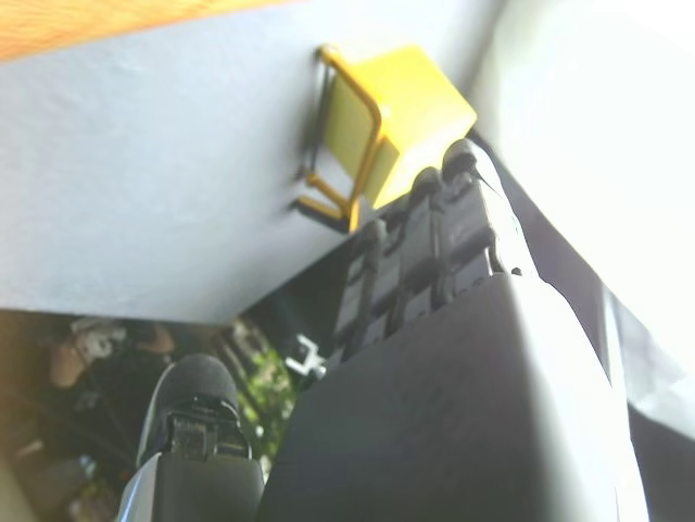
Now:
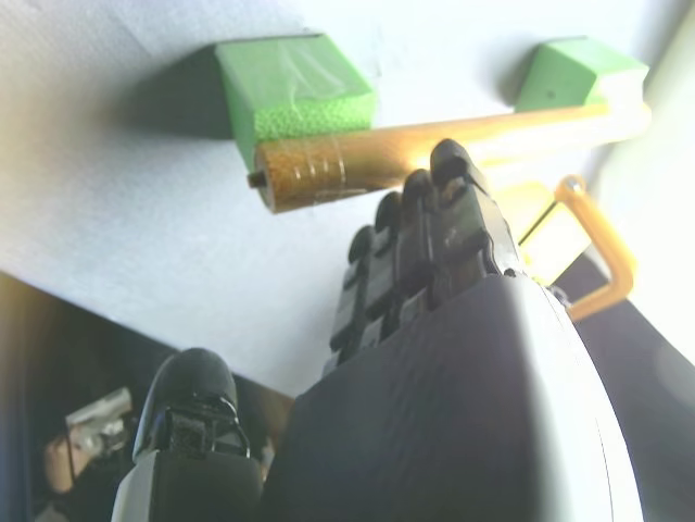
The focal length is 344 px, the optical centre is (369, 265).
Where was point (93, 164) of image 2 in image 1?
out of view
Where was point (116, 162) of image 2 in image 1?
out of view
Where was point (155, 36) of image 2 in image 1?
out of view
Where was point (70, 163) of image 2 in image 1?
out of view
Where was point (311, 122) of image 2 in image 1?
out of view
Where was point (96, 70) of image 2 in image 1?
out of view
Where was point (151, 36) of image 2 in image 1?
out of view
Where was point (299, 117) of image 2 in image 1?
out of view
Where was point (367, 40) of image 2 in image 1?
out of view
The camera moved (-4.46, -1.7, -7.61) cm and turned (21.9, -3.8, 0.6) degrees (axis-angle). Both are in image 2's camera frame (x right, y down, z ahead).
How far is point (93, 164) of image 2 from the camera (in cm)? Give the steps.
Match in image 1: out of view, so can't triangulate
Depth ≈ 13.1 cm
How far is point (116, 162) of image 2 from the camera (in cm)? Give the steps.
Match in image 1: out of view, so can't triangulate
Depth ≈ 13.5 cm
